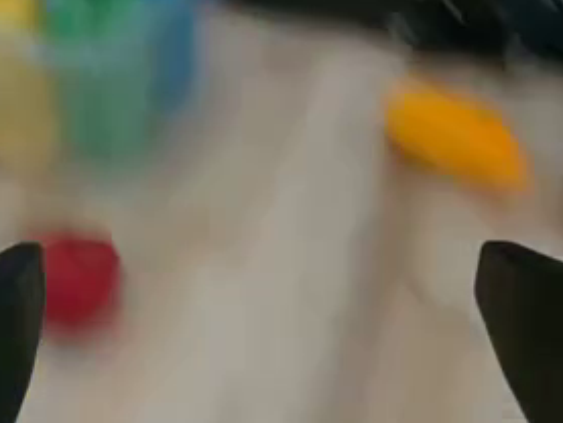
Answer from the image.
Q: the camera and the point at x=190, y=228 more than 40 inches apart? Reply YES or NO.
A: NO
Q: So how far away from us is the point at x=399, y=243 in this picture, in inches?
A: 18.9 inches
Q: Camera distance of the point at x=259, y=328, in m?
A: 0.426 meters
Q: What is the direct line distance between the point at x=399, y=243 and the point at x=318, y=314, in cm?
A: 8.6 centimeters
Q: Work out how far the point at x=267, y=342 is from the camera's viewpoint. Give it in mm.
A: 420 millimeters
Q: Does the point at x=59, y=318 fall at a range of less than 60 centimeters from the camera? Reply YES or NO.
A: YES
